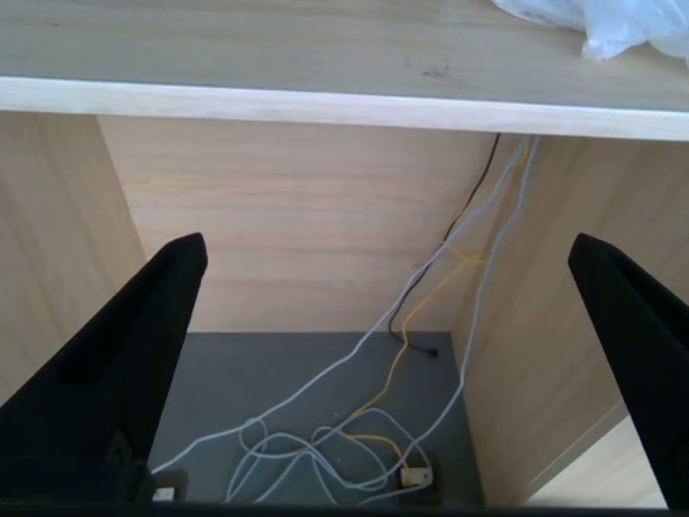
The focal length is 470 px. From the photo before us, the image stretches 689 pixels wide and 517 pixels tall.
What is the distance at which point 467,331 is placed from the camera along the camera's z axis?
45.61 inches

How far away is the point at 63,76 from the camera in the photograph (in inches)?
9.98

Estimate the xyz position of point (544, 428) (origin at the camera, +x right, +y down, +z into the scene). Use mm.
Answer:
(338, 287, 796)

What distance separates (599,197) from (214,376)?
36.55 inches

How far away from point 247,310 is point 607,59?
100.2 cm

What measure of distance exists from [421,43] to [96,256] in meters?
0.70

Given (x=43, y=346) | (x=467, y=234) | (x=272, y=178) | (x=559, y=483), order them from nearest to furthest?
(x=43, y=346) < (x=559, y=483) < (x=272, y=178) < (x=467, y=234)

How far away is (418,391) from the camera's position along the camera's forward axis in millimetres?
1172

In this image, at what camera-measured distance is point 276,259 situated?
3.493ft

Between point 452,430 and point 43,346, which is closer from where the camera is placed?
point 43,346

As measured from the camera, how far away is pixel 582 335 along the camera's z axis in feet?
2.29

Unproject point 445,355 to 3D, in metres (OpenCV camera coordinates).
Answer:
(0.264, 0.253, 1.236)

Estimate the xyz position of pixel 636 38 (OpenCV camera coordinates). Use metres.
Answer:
(0.175, -0.131, 0.287)

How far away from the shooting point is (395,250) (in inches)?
41.59

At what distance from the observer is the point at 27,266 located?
0.64 metres

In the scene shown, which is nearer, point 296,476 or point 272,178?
point 272,178

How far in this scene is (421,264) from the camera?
1.09 meters

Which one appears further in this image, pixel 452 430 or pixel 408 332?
pixel 408 332

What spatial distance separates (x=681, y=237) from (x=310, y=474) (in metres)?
0.85

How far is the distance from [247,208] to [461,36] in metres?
0.69

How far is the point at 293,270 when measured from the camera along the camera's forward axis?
109.4 centimetres

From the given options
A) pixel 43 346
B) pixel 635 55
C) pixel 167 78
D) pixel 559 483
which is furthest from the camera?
pixel 559 483

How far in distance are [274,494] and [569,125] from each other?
38.99 inches
